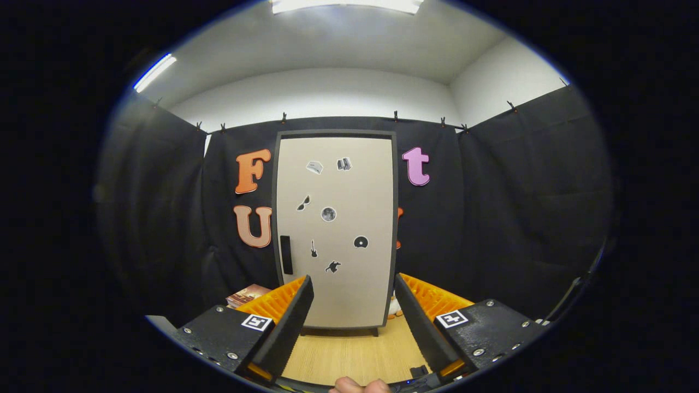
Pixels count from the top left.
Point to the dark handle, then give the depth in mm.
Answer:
285,254, 412 millimeters
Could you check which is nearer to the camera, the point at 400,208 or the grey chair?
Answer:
There isn't a grey chair in this view.
